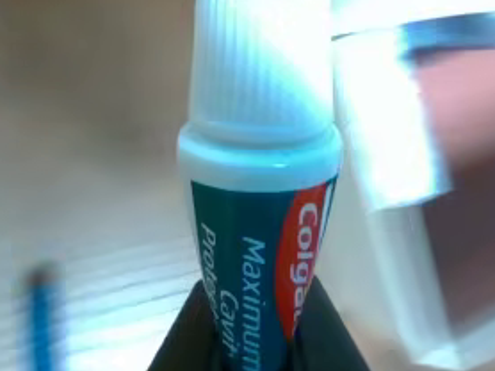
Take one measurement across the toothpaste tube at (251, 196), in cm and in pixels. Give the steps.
True size ≈ 1.6 cm
Endpoints: (189, 196), (332, 196)
Size in the image = 332 − 189 = 143 px
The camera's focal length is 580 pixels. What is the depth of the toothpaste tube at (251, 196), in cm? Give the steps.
Distance from the camera = focal length × true size ÷ size in the image = 580 × 1.6 ÷ 143 = 6.5 cm
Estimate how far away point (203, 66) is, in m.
0.067
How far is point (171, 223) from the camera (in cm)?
27.1
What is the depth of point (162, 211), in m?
0.270
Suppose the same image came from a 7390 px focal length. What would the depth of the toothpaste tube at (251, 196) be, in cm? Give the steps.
Distance from the camera = focal length × true size ÷ size in the image = 7390 × 1.6 ÷ 143 = 82.7 cm
